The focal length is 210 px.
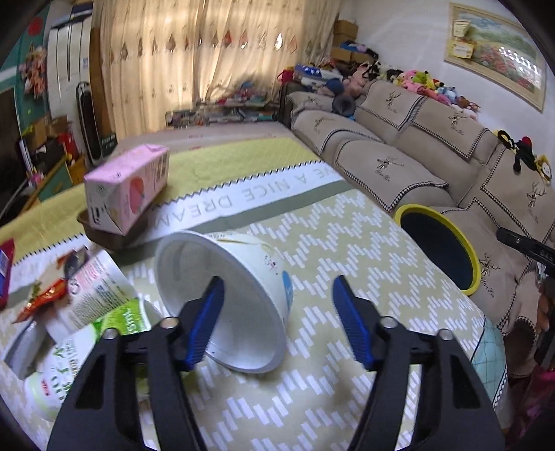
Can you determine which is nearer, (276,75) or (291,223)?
(291,223)

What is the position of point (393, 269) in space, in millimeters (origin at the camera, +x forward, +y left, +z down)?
(205, -129, 44)

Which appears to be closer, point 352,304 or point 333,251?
point 352,304

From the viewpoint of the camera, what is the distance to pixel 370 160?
1.113m

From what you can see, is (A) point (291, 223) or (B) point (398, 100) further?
(B) point (398, 100)

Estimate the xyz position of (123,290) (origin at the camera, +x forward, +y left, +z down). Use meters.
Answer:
(0.117, 0.106, 0.043)

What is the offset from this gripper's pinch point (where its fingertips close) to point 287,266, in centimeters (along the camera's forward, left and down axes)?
(6.3, -1.1, -0.1)

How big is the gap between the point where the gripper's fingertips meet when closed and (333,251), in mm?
103

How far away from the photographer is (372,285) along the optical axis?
18.8cm

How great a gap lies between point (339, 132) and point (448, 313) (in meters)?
1.477

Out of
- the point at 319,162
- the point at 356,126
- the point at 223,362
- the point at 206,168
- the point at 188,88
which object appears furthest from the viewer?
the point at 188,88

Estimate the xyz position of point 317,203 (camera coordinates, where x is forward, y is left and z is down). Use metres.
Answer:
(0.264, -0.053, -0.032)

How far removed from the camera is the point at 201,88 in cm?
208.5

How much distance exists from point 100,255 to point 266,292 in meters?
0.132

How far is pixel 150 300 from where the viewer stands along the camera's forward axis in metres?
0.148

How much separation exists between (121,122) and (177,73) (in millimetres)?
890

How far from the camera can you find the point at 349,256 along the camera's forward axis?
0.211m

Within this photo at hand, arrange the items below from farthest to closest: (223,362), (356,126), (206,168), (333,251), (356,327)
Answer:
(356,126)
(206,168)
(333,251)
(223,362)
(356,327)

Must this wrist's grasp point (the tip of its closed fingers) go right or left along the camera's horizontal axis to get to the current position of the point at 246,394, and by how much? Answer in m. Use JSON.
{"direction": "left", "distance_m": 0.019}

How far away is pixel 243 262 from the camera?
0.089 metres

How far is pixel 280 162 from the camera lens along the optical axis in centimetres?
30.6

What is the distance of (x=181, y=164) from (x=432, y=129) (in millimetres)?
1693

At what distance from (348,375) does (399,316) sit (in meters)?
0.078

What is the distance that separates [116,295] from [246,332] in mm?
94

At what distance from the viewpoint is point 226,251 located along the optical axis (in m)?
0.088

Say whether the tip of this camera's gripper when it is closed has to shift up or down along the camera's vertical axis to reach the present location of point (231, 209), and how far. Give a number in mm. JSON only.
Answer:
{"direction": "up", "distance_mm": 57}

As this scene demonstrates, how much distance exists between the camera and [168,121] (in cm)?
194.9
